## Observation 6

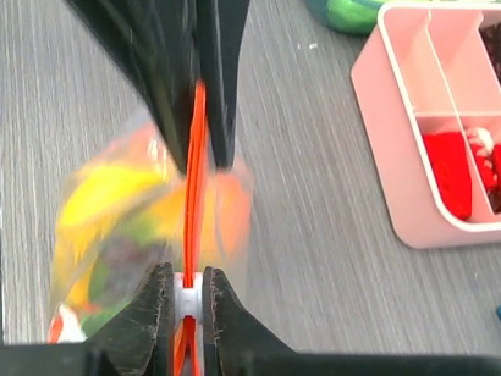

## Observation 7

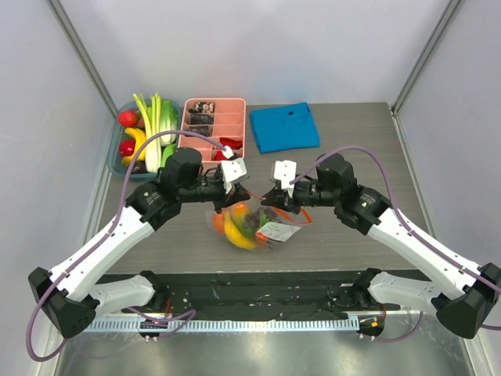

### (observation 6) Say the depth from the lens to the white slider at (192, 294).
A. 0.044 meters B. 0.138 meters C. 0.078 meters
B

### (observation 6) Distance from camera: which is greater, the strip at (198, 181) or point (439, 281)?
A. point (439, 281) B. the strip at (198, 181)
A

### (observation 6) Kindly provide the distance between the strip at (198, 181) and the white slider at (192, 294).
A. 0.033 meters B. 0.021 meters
A

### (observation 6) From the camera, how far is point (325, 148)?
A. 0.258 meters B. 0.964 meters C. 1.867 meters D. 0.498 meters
D

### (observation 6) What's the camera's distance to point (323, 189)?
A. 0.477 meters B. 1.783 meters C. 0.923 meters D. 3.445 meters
A

